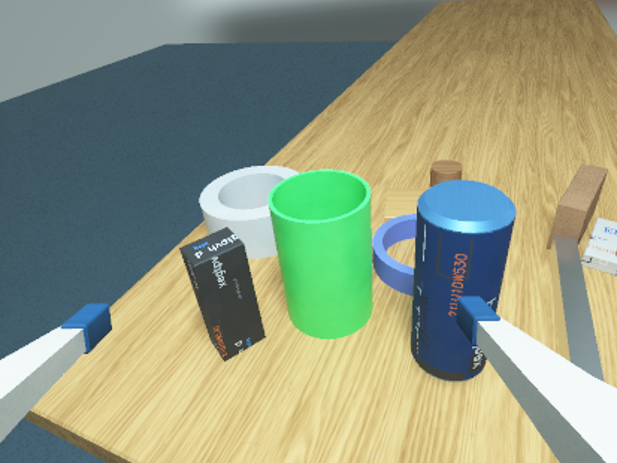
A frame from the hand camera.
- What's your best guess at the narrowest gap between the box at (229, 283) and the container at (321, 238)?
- approx. 2.5 cm
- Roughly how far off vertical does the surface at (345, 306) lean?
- approx. 0°
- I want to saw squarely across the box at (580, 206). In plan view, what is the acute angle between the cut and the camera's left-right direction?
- approx. 44°
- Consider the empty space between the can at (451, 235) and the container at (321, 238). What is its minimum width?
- approx. 3.8 cm
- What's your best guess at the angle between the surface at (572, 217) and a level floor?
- approx. 90°
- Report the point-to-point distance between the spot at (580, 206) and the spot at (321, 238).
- approx. 24.0 cm
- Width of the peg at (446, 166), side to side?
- approx. 3.2 cm
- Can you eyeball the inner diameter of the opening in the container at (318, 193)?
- approx. 6.8 cm
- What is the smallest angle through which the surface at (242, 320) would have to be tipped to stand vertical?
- approx. 0°
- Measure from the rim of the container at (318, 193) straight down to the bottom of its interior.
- approx. 10.9 cm
